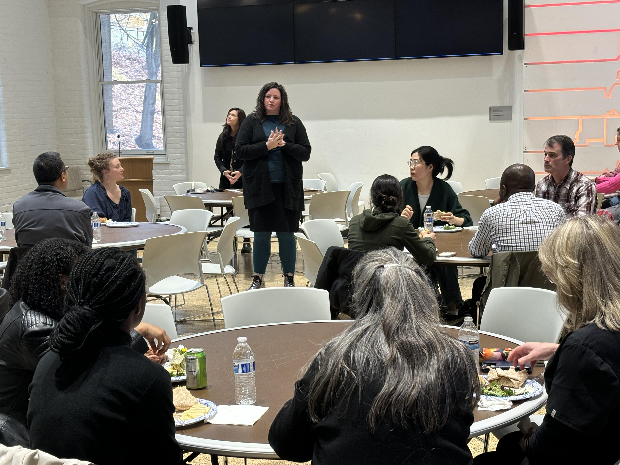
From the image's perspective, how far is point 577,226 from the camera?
1796 mm

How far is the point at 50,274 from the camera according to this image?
211cm

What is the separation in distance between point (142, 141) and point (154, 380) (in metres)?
8.93

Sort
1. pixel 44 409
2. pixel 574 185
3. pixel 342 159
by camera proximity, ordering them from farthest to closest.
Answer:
pixel 342 159
pixel 574 185
pixel 44 409

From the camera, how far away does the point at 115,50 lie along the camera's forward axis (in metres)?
9.86

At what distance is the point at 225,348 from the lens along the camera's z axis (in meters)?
2.50

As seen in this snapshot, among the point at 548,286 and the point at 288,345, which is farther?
the point at 548,286

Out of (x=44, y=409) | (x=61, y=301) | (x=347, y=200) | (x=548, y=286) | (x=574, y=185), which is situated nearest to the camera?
(x=44, y=409)

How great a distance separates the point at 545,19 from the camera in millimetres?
8094

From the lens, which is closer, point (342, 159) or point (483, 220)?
point (483, 220)

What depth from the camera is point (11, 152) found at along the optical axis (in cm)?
898

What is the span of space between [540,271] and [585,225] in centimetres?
176

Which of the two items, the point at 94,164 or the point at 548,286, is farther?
the point at 94,164

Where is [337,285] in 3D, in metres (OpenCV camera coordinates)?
(0.16, 0.31, 3.59)

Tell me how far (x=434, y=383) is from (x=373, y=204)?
7.84ft

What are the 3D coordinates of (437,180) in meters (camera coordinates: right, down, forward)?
(1.00, -0.41, 4.91)

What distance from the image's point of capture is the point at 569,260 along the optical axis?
5.77 feet

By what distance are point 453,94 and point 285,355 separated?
6903 mm

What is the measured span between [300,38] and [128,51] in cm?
291

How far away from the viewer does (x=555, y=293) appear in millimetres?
2469

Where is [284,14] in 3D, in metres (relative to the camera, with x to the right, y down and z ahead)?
(-0.35, -3.05, 8.77)

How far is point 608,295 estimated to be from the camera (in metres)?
1.69

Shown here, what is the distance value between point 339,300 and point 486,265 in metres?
0.93
